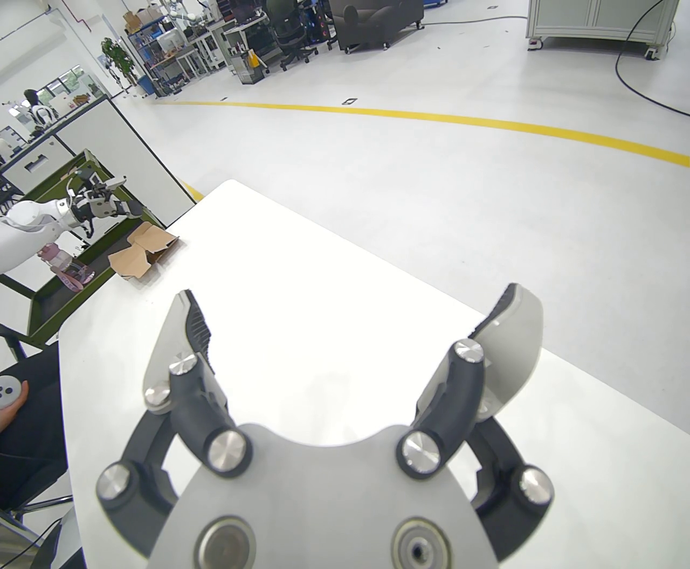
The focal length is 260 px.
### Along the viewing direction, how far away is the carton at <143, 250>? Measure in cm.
58.8 centimeters.

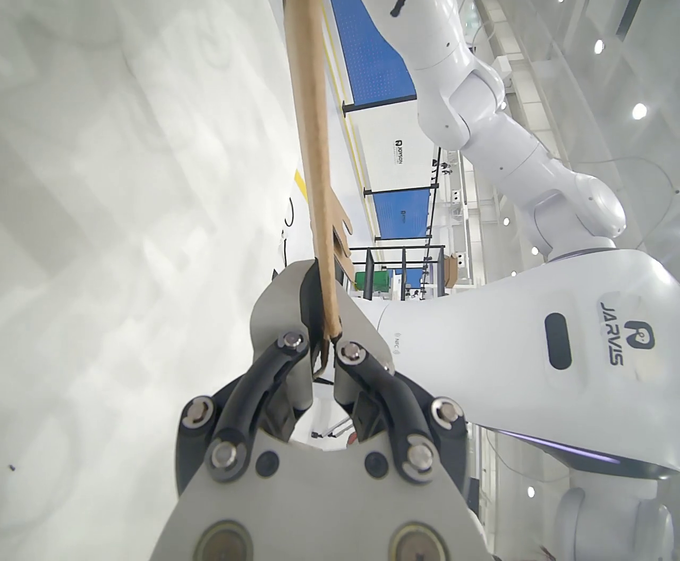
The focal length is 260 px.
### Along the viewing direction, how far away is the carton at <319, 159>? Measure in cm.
7.3 centimeters.

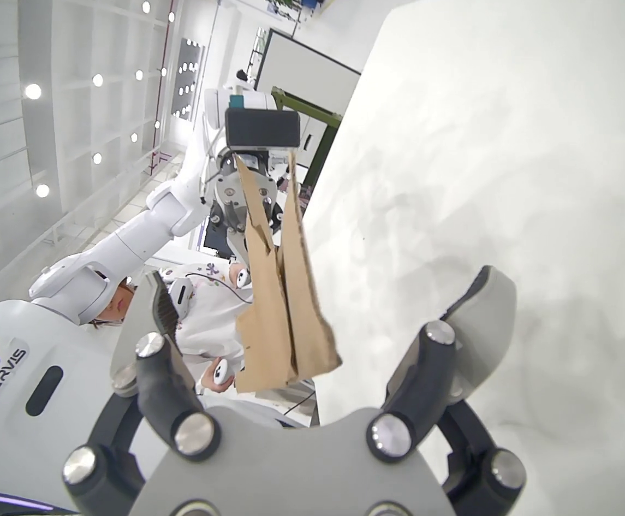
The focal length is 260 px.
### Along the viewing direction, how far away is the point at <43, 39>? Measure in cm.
311.9 centimeters.

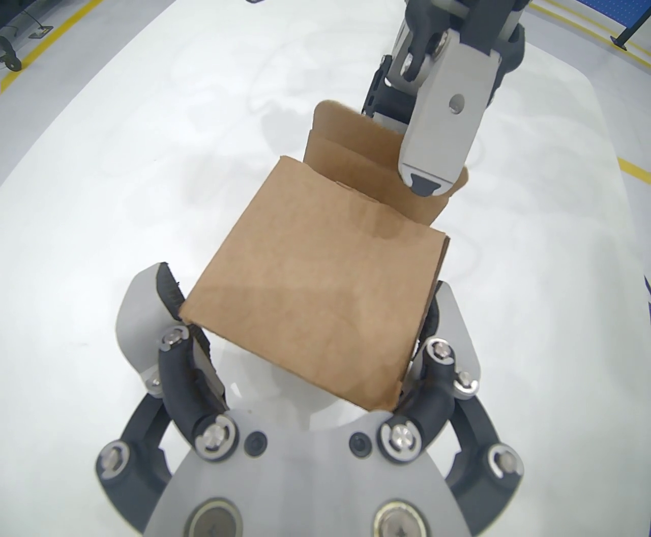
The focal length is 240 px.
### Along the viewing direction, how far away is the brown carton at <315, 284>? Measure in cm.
9.2 centimeters.

